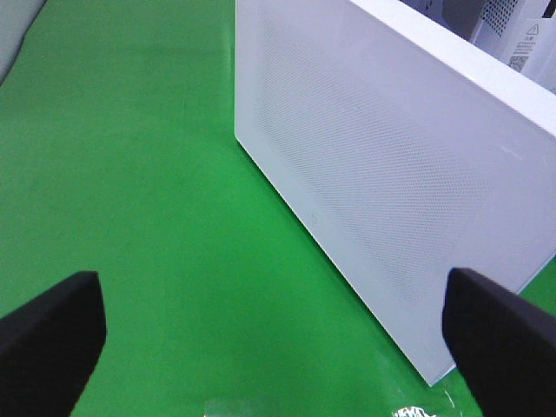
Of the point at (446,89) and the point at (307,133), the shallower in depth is the point at (446,89).
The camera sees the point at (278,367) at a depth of 37 centimetres.
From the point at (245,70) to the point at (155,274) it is 23 centimetres.
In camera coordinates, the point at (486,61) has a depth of 24 centimetres.
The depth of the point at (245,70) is 45 centimetres.
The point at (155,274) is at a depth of 42 centimetres.
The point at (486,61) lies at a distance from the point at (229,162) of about 34 centimetres.
